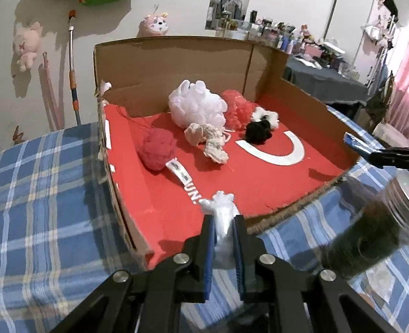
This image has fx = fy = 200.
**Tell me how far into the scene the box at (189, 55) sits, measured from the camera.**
0.294 m

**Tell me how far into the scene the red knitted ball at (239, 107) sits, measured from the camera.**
0.312 m

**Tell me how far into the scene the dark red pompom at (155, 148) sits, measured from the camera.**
0.230 m

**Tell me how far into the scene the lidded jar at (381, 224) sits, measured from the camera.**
0.107 m

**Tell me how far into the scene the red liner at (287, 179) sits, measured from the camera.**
0.259 m

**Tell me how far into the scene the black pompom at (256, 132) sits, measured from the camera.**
0.299 m

